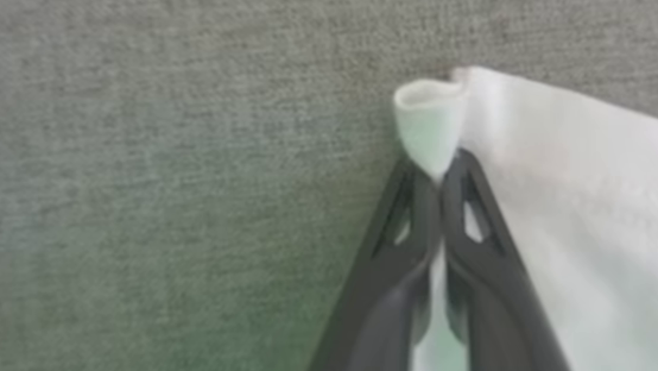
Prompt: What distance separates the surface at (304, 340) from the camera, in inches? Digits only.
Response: 3.7

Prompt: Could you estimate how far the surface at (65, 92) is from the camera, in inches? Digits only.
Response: 3.6

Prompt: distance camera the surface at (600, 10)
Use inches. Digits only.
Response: 3.3

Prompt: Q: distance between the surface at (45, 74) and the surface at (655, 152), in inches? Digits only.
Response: 3.7

